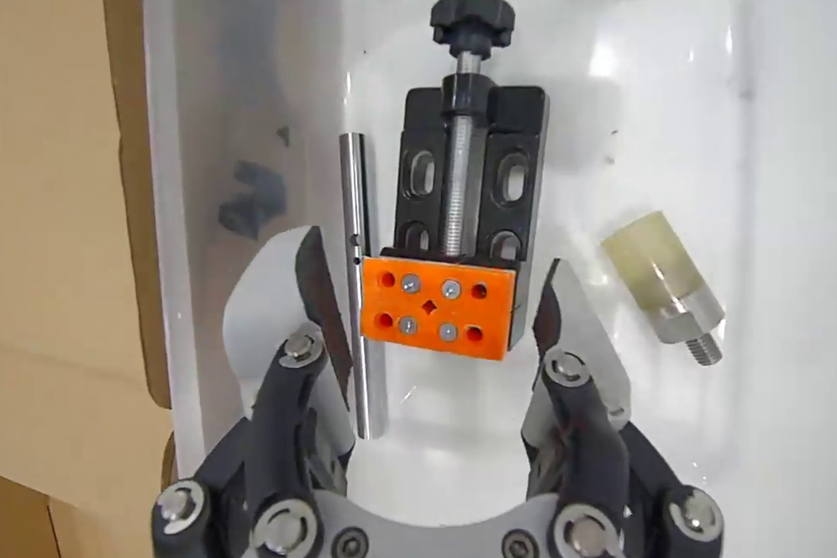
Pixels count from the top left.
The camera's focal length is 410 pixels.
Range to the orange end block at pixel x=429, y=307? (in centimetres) 14.8
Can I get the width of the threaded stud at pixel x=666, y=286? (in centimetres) 2.4
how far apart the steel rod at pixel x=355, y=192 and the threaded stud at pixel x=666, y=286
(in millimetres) 137
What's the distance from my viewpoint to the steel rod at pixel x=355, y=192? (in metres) 0.193
